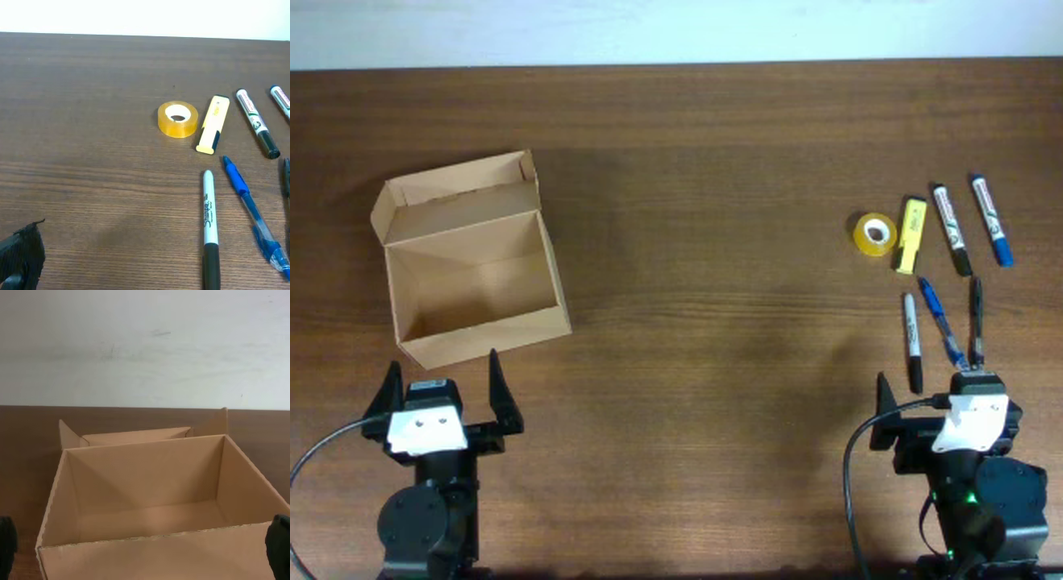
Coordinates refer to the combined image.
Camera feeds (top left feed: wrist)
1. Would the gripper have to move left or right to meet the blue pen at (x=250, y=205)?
right
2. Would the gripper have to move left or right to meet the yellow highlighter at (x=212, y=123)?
right
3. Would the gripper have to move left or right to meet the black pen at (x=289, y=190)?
right
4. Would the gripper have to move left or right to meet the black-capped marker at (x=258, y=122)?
right
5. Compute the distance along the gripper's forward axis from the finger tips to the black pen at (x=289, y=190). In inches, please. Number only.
6.2
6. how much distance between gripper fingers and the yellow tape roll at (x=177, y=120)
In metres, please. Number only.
0.273
